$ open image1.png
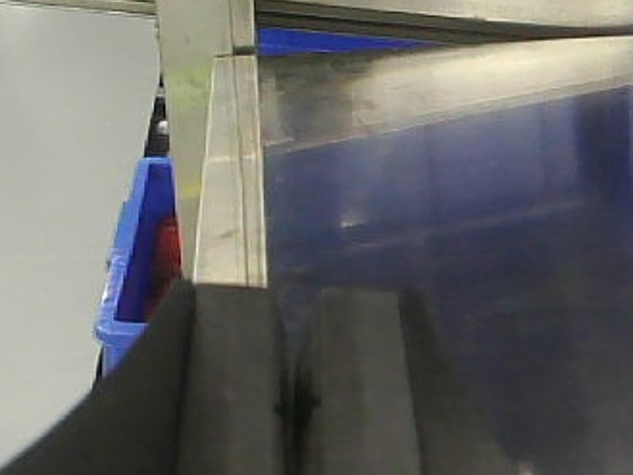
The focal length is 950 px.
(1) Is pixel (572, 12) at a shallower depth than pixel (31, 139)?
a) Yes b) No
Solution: a) Yes
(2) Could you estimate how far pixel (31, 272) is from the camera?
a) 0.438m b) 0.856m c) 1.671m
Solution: c) 1.671m
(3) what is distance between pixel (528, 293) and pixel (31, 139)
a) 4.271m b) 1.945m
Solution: b) 1.945m
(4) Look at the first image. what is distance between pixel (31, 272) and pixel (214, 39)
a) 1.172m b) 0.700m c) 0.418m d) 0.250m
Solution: a) 1.172m
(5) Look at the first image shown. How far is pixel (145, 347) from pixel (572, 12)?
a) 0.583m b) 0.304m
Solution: a) 0.583m
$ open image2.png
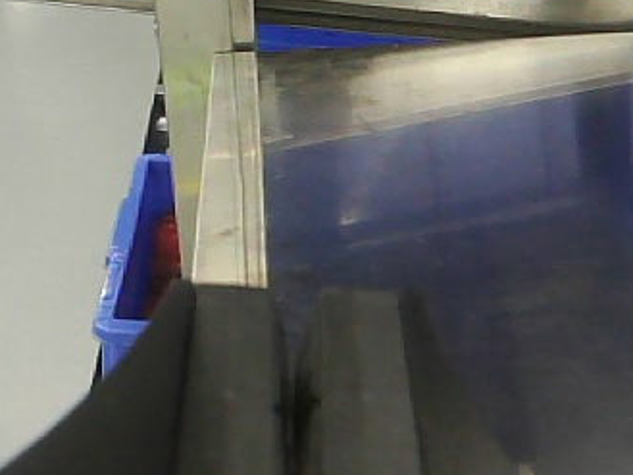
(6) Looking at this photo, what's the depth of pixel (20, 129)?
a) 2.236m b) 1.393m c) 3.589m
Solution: a) 2.236m
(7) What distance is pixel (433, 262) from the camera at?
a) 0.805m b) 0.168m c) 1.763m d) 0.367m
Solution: d) 0.367m
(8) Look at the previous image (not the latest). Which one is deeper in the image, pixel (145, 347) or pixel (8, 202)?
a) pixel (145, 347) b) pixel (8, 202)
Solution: b) pixel (8, 202)
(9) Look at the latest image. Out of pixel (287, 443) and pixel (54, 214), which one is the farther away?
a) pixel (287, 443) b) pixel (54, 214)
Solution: b) pixel (54, 214)
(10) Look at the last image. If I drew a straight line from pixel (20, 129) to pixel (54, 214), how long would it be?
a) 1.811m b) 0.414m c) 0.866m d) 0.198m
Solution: b) 0.414m
